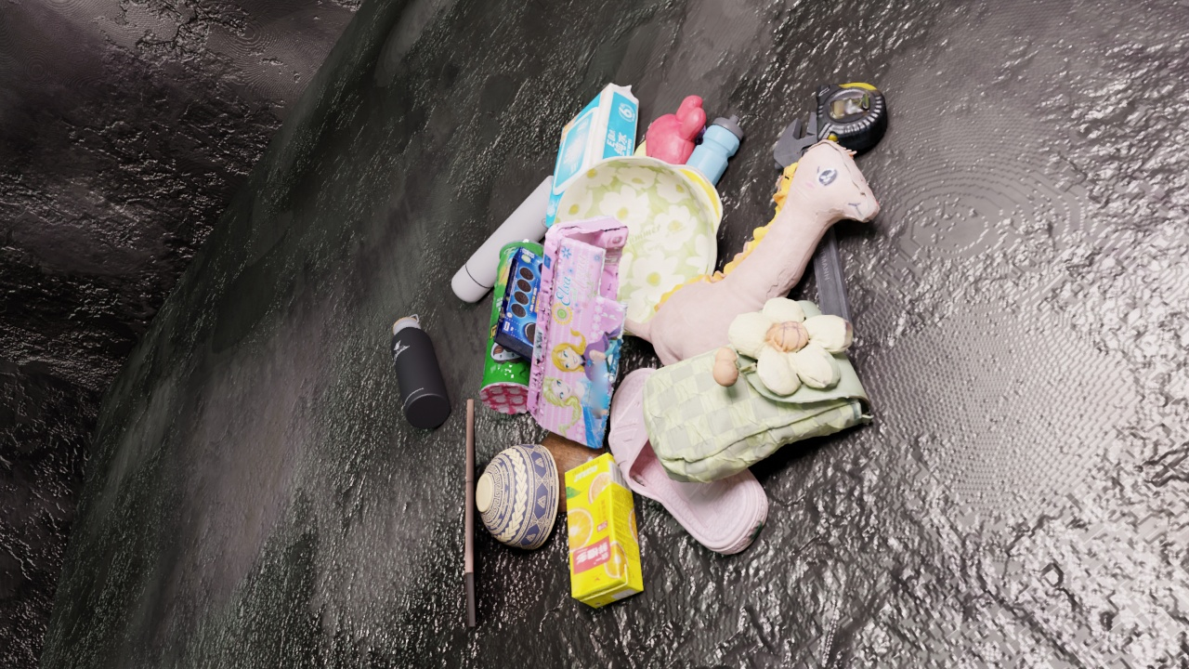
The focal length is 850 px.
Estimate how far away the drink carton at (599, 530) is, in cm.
82.2
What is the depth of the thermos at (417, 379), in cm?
125.0
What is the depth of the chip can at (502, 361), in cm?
107.1
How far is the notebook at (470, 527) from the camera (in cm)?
95.5
